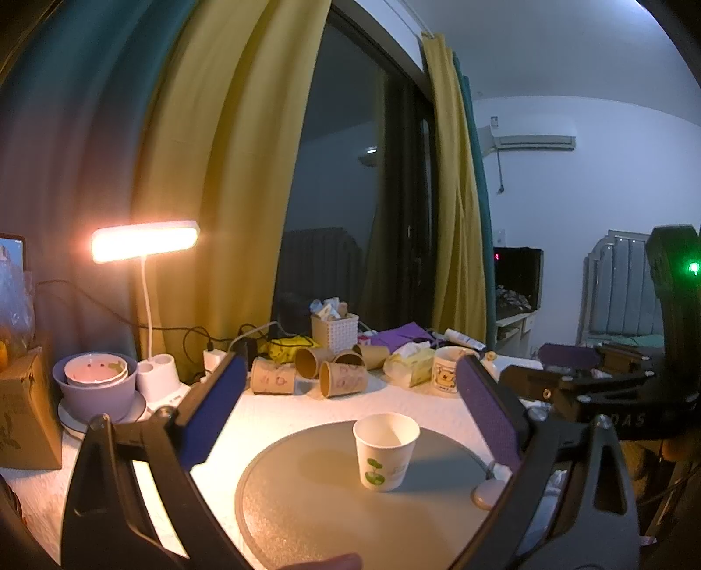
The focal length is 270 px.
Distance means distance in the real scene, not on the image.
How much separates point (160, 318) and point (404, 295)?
3.696ft

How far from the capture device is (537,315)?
1.83 meters

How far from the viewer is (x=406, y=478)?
0.868 feet

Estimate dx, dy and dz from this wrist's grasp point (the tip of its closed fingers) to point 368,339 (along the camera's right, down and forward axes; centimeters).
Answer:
(5.5, 11.7, 60.8)

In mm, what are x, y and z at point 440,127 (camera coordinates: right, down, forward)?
(489, -835, 1189)

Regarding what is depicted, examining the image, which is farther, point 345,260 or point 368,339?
point 345,260

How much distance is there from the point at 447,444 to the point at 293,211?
79.9cm

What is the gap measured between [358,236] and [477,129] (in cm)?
186.5

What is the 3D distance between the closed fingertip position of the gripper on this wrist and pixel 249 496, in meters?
0.25

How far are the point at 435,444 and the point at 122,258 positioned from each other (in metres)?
0.50

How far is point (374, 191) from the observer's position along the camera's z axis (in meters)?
1.29

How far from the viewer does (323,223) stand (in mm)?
1015

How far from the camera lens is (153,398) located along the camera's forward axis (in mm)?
348

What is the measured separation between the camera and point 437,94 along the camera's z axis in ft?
3.88

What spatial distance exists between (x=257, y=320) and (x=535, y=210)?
232.3 centimetres

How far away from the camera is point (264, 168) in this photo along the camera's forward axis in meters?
0.51

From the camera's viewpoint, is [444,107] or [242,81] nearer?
[242,81]

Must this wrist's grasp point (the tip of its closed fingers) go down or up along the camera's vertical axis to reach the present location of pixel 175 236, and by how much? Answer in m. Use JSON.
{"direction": "up", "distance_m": 0.099}

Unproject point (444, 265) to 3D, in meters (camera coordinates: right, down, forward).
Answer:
(0.474, -0.094, 1.258)

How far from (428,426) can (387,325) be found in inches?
41.02

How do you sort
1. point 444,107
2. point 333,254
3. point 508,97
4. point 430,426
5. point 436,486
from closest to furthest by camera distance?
point 436,486, point 430,426, point 333,254, point 444,107, point 508,97

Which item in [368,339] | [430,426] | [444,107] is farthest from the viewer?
[444,107]

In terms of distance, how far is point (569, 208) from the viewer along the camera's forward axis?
1.66 meters

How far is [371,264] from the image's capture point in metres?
1.34

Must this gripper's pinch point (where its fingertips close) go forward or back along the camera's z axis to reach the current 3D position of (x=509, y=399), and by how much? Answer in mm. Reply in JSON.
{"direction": "back", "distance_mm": 55}

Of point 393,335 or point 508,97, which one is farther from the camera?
point 508,97

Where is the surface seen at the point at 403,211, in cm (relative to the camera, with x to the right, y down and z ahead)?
(27.9, -37.4, 131.5)
